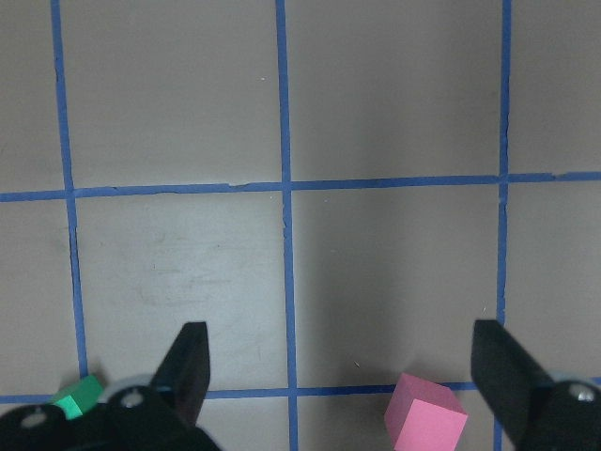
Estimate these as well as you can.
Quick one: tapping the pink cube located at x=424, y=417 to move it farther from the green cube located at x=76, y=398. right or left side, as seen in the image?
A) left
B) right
A) left

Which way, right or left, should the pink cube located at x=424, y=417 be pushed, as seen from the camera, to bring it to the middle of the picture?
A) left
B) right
A) left

